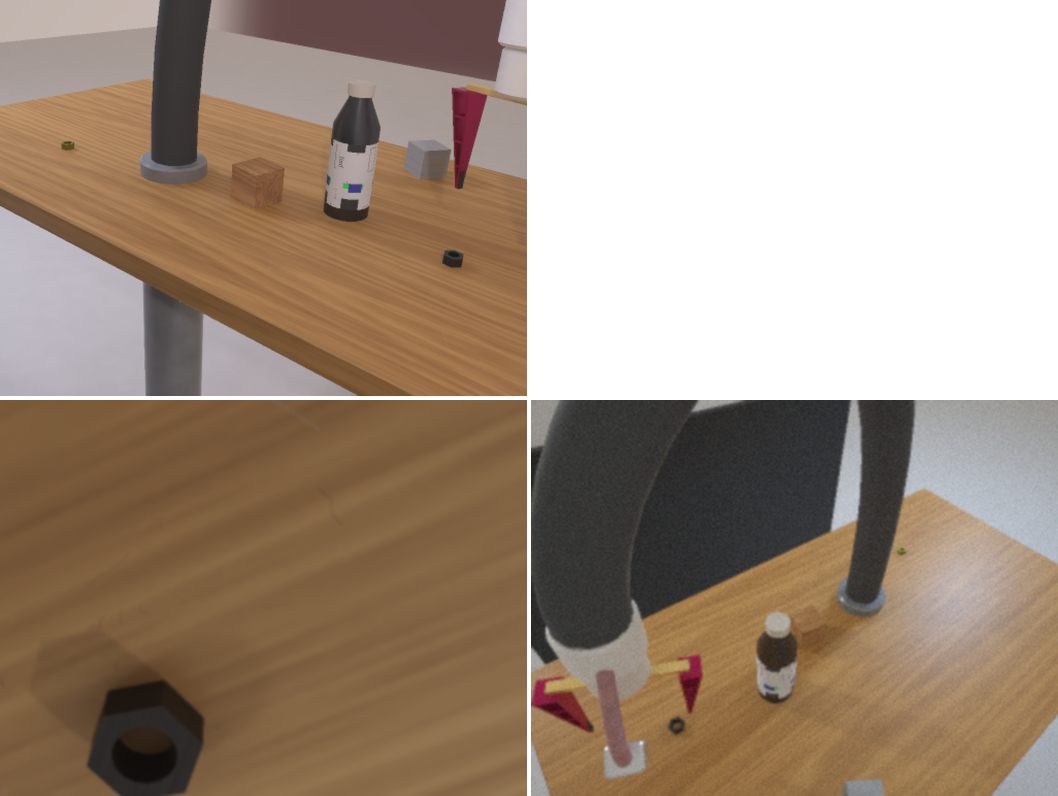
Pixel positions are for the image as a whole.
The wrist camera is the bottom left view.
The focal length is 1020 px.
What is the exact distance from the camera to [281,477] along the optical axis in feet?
0.580

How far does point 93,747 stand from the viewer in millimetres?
185

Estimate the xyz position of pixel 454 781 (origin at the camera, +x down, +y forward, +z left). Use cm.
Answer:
(3.7, 20.4, -3.8)

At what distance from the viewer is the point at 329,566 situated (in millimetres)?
184

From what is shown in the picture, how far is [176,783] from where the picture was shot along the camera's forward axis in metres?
0.189

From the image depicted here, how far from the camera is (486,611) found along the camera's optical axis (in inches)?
7.43

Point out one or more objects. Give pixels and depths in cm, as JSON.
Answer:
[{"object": "nut", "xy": [140, 766], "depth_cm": 19.4}]

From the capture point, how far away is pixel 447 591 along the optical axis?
187mm

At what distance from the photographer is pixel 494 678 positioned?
19.5 cm

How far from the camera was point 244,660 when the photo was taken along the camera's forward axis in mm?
191
